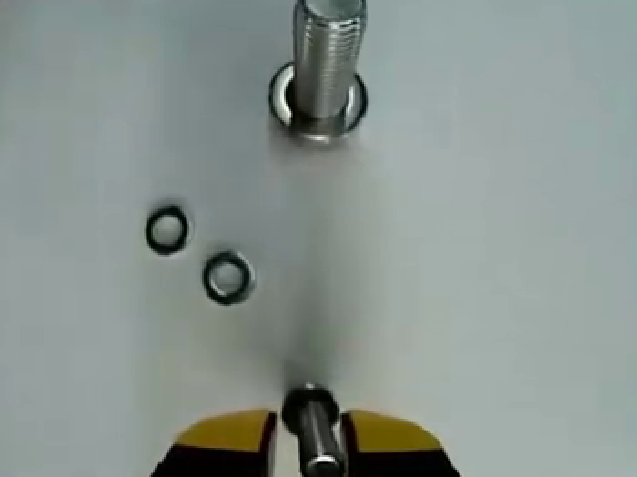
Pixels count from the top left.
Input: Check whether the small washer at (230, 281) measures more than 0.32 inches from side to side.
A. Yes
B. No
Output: A. Yes
